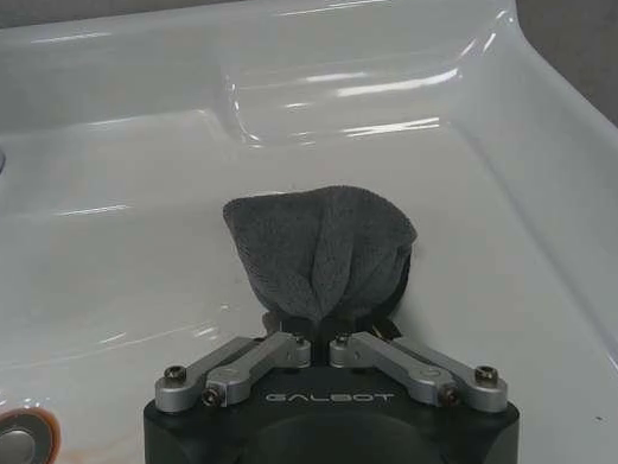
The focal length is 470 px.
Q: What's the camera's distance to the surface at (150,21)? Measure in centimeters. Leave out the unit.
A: 30.1
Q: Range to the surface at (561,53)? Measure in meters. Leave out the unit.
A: 0.410
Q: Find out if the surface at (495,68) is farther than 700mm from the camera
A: no
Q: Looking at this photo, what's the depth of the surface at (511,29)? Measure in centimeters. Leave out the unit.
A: 32.0
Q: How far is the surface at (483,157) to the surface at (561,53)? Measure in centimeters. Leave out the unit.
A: 19.7
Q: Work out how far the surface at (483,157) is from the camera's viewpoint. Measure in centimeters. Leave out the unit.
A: 29.4
